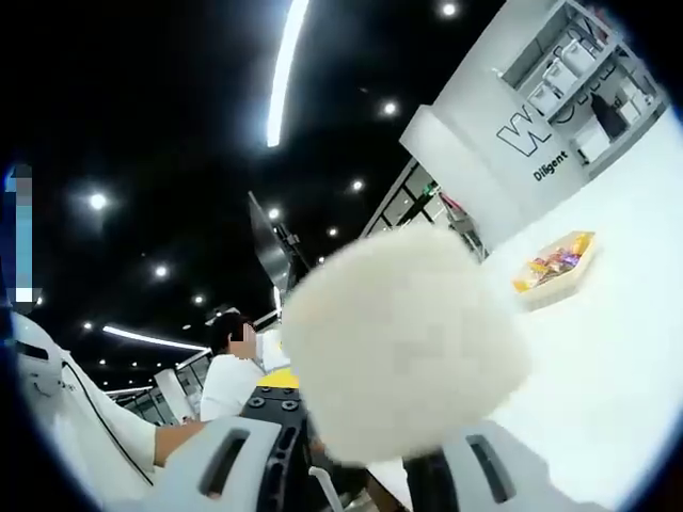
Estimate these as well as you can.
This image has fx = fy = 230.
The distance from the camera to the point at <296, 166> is 2.81 metres.
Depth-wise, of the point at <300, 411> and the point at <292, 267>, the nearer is the point at <300, 411>.
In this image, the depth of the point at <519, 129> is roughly 1.50 metres.
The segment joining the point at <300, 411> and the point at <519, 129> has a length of 2.65 metres.
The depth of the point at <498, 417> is 0.15 metres.
